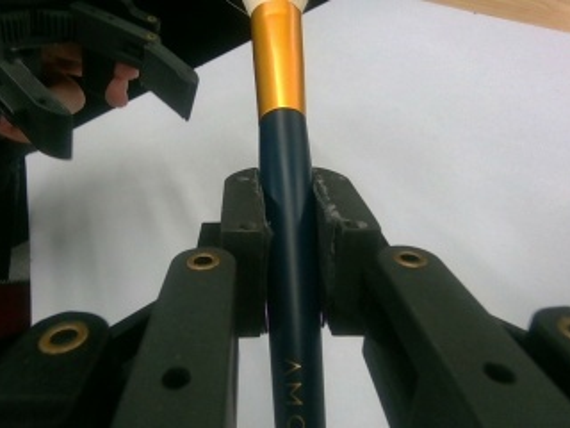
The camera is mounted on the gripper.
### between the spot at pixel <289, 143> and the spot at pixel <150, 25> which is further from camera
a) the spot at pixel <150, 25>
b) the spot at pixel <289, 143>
a)

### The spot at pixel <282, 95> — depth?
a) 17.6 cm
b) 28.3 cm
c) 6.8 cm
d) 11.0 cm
d)

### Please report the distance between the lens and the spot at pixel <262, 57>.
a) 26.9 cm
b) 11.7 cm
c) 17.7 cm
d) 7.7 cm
b)

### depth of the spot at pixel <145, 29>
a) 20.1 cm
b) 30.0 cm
a)

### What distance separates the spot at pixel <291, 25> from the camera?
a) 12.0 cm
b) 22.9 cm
a)

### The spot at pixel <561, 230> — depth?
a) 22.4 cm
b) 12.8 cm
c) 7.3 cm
a)

